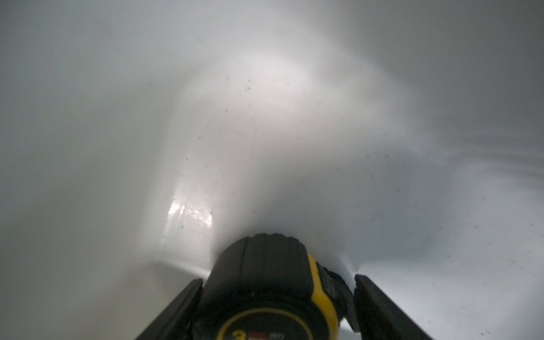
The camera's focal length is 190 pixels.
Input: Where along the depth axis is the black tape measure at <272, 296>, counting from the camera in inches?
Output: 2.7 inches
